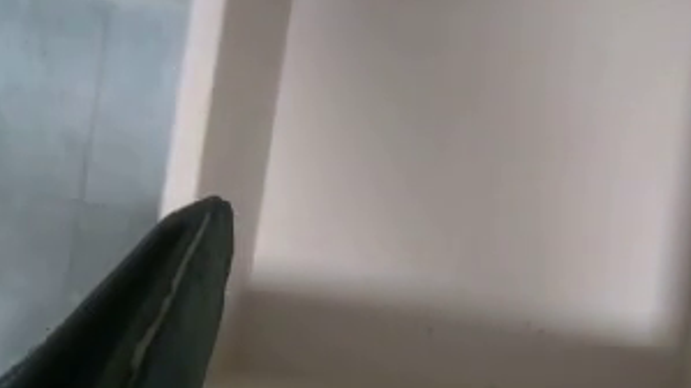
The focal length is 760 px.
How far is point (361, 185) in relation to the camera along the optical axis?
557 millimetres

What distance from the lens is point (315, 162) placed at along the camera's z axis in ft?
1.841

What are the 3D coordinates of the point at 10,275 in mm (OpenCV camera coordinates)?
(-403, 104, 994)

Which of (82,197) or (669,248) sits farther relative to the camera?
(82,197)

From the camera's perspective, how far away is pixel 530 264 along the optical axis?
53.8 centimetres

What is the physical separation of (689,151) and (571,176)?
8.6cm

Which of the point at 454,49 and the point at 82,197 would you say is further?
the point at 82,197

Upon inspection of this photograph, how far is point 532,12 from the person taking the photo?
523mm

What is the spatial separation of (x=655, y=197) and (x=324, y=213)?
0.240m

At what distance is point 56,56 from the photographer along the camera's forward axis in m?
0.990

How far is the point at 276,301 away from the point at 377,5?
8.86 inches

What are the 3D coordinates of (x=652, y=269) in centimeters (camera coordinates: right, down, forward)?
(22.3, 5.5, 52.1)

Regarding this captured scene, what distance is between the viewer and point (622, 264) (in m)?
0.526

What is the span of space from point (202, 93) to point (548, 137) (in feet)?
0.793

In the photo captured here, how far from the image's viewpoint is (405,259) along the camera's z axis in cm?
55.4

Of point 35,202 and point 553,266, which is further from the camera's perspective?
point 35,202

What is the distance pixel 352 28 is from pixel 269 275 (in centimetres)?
18.8

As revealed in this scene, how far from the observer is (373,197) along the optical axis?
55.6 centimetres

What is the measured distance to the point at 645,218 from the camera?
520 millimetres

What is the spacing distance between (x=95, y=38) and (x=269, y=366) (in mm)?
571

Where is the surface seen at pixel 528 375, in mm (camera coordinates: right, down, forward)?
(135, 135, 540)
